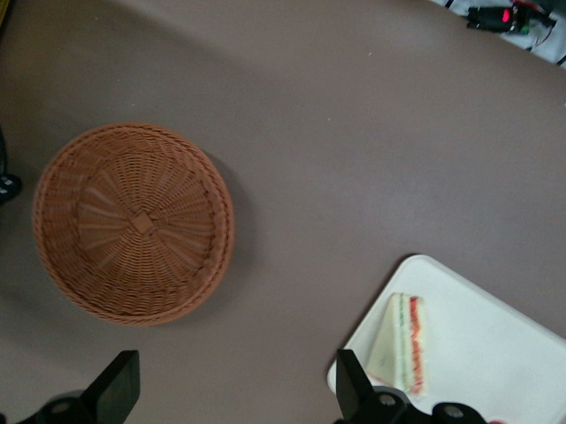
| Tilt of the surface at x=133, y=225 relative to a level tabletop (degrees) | 4° |
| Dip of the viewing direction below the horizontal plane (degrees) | 85° |
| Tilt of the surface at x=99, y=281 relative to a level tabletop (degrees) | 46° |
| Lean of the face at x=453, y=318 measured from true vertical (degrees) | 90° |
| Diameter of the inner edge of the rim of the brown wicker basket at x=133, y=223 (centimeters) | 27.1 centimeters |
